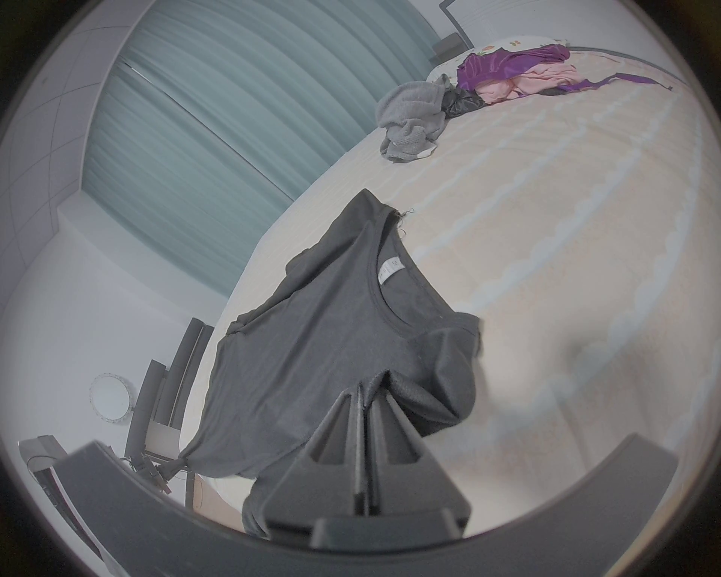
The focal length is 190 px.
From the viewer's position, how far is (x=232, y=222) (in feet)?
5.213

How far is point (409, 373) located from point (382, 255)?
13.6 cm

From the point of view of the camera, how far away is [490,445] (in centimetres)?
7.4

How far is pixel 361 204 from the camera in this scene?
266mm

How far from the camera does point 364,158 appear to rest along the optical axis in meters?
0.592

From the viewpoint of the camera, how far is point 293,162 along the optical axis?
1.287 metres

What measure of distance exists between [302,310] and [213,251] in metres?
2.173

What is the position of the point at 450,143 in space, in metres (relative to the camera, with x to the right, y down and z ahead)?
(0.158, -0.254, 0.274)

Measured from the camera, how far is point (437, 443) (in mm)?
92

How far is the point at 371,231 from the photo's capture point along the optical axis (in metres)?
0.253

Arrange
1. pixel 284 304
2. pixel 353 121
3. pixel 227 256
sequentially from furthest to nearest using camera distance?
1. pixel 227 256
2. pixel 353 121
3. pixel 284 304

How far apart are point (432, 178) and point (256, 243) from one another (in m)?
1.929

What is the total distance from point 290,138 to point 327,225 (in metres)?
1.281

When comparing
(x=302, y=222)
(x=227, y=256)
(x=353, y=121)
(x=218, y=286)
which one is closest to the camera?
(x=302, y=222)

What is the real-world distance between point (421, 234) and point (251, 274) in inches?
31.77

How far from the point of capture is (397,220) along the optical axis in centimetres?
24.1

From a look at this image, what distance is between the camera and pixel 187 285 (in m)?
1.870

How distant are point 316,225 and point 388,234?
31.2cm

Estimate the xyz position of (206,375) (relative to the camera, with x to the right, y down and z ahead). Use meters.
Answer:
(-0.535, 0.301, 0.533)

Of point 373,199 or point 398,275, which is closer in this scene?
point 398,275

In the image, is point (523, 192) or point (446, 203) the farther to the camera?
point (446, 203)

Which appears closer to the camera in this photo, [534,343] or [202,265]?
[534,343]

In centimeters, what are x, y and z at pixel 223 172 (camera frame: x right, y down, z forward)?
(-112.4, -95.1, 125.1)
